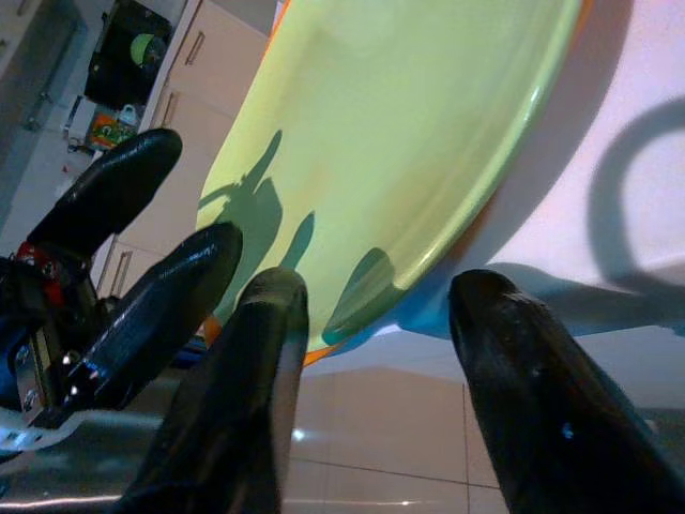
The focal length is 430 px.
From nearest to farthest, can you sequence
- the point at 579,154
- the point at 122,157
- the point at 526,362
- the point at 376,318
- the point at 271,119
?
the point at 526,362 → the point at 579,154 → the point at 376,318 → the point at 122,157 → the point at 271,119

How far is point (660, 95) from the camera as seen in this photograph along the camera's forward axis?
81 millimetres

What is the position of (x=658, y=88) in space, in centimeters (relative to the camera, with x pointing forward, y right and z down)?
(8.1, 6.0, -3.1)

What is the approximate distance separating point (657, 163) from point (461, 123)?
0.040m

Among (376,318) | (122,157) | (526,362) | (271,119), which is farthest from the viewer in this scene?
(271,119)

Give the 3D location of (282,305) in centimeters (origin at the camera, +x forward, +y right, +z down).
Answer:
(8.0, -1.1, 1.0)

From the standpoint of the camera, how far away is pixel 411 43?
140 millimetres

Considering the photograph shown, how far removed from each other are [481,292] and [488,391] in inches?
0.79

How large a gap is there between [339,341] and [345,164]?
73 millimetres

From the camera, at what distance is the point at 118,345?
0.131 m

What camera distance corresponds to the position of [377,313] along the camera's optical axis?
0.366 ft

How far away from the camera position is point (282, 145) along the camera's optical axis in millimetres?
225

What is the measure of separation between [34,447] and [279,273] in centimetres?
12.5

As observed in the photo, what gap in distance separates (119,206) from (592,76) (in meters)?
0.180

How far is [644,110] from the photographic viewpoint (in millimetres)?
82

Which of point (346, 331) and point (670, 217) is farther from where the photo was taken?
point (346, 331)

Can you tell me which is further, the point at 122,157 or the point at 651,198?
the point at 122,157

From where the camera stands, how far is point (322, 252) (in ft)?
0.510

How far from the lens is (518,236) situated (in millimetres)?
95

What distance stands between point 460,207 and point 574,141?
1.11 inches

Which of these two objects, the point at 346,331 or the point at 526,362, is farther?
the point at 346,331

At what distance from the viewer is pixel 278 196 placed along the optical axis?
0.210m

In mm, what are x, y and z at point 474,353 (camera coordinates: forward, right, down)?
(85, 27, 20)
